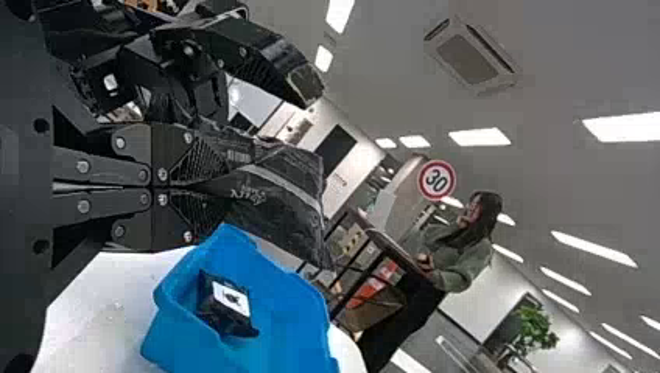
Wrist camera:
A case fits the black package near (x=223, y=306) snugly. Would there be room to spare if the round red-rimmed sign were put in it instead?
No
If the gripper traveled in a straight line from the camera to each object, which trip would be longer, the round red-rimmed sign or the green plant?
The green plant
From the camera's view, which side of the round red-rimmed sign should I push, left or right, to slide it toward the green plant?
Left
Is the black package's pixel column index in the image higher than the green plant's?
No
If a lidar swept both from the same distance, which of the black package or the round red-rimmed sign would it hit with fewer beams?
The black package
Using pixel coordinates with the origin at the top-left corner, does the black package have a larger x value than the round red-rimmed sign?
No
